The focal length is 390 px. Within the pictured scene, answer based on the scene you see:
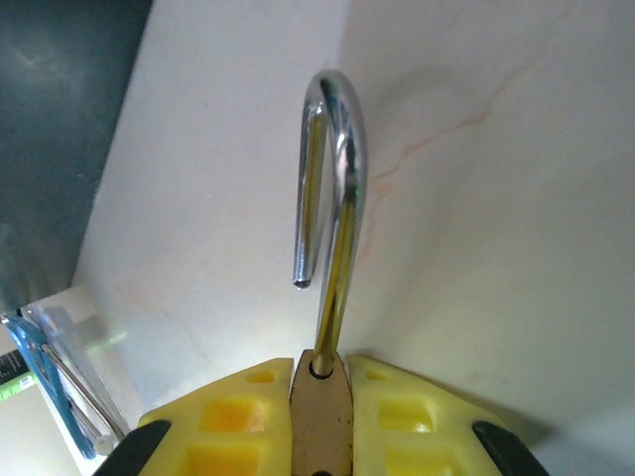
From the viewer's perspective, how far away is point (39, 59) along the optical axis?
9.4 centimetres

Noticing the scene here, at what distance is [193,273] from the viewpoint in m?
0.13

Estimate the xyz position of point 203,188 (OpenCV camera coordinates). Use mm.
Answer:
(-32, -14, 110)

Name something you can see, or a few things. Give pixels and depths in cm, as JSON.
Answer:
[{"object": "padlock", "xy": [346, 188], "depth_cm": 5.9}]

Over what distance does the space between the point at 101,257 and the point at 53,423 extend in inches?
23.67

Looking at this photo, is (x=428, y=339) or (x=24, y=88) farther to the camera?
(x=24, y=88)

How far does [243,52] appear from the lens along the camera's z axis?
0.271ft

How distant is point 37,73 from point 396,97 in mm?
91

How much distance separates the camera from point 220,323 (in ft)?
0.43

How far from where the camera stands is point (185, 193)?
118mm

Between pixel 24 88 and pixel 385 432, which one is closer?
pixel 385 432

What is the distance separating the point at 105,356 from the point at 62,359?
0.420 feet

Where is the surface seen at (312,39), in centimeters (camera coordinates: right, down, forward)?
(-0.1, -3.6, 7.1)

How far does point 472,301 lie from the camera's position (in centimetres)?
6.7

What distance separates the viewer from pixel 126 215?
0.500ft

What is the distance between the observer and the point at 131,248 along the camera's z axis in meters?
0.16

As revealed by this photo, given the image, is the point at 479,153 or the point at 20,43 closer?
the point at 479,153

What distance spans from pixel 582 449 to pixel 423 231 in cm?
4.4
